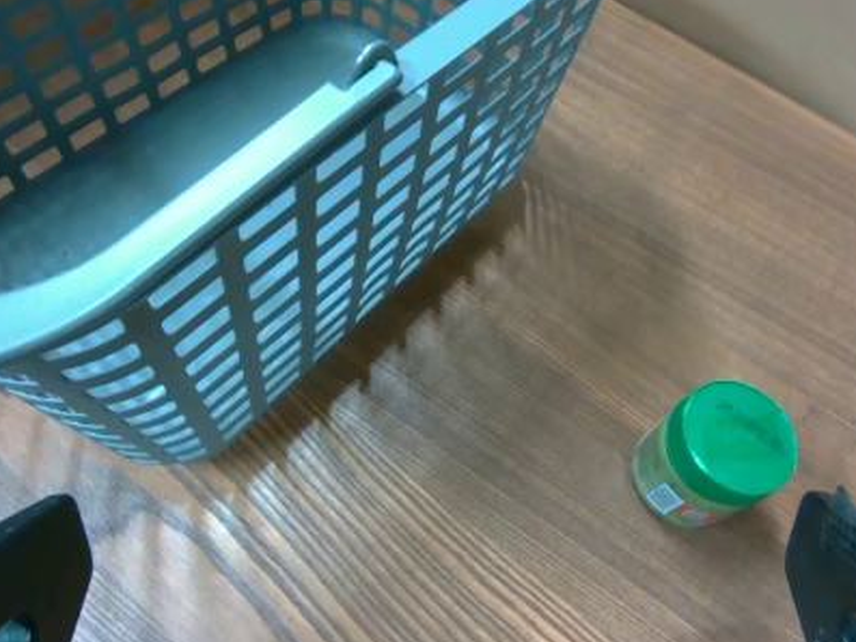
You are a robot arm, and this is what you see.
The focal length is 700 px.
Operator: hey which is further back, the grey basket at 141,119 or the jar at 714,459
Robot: the grey basket
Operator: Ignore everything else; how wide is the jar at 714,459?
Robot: 6.1 centimetres
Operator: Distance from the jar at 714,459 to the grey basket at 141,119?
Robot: 45.9 centimetres
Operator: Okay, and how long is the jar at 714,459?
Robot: 9.8 centimetres
